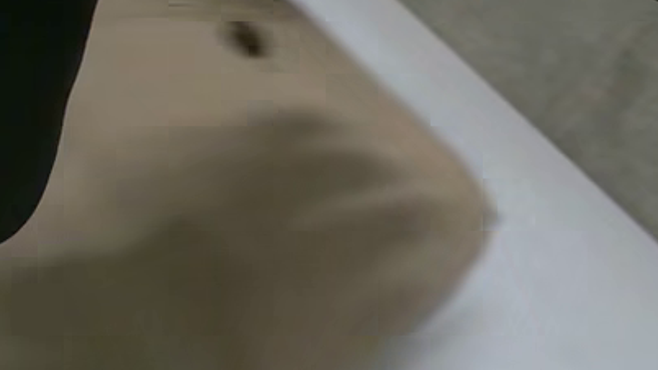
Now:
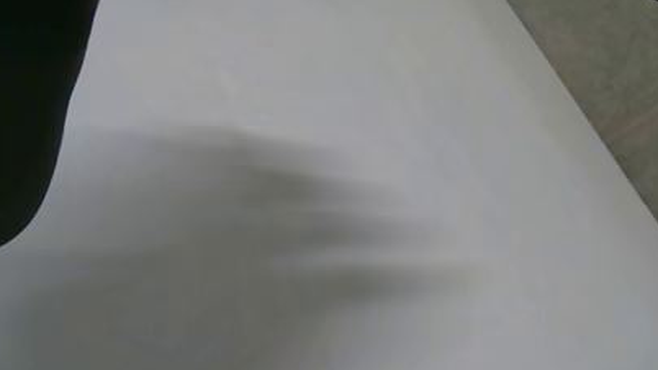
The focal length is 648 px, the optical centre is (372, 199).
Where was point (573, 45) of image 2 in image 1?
[486, 41]
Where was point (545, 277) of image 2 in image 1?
[529, 322]
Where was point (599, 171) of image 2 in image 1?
[544, 166]
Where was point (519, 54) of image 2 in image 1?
[438, 69]
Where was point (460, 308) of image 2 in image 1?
out of view
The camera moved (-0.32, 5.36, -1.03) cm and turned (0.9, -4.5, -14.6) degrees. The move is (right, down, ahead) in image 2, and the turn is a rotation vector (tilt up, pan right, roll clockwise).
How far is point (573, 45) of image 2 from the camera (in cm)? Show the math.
Match in image 1: (486, 41)
Lens distortion: small
Without the rotation = (486, 41) rotated by (-0.9, 4.5, 14.6) degrees = (574, 90)
Disparity in y = 90 - 45 = 45 px
Pixels from centre = 90 - 199 = -109 px
Depth = (focal length * move down - pixels from centre * move ahead) / disparity = (648 * 5.36 - (-109) * (-1.03)) / 45 = (3473.28 - 112.27) / 45 = 3361.01 / 45 = 74.7 cm
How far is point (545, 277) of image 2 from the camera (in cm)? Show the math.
Match in image 1: (529, 322)
Lens distortion: small
Without the rotation = (529, 322) rotated by (-0.9, 4.5, 14.6) degrees = (545, 378)
Disparity in y = 378 - 277 = 101 px
Pixels from centre = 378 - 199 = 179 px
Depth = (focal length * move down - pixels from centre * move ahead) / disparity = (648 * 5.36 - 179 * (-1.03)) / 101 = (3473.28 - (-184.37)) / 101 = 3657.65 / 101 = 36.2 cm
